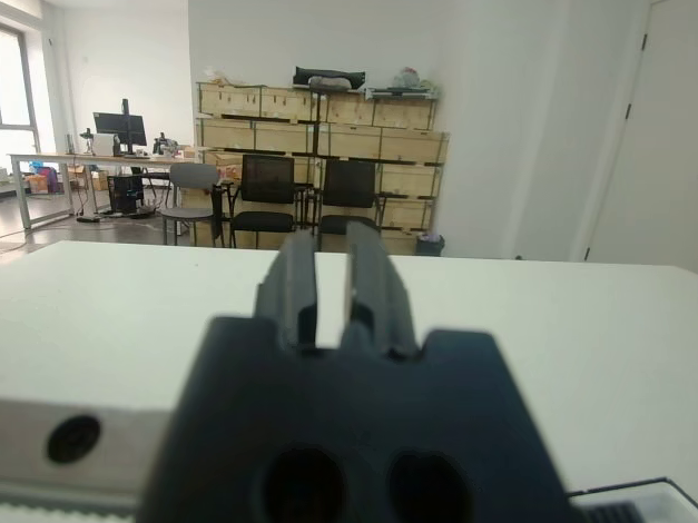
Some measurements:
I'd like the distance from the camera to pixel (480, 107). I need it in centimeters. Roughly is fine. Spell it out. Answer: Two hundred nineteen centimetres.
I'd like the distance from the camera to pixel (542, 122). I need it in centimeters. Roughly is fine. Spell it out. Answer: Two hundred three centimetres.
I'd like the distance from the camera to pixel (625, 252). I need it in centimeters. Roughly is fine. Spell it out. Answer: One hundred seventy-four centimetres.
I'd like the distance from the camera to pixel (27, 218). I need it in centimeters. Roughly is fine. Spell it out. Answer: Two hundred forty-seven centimetres.
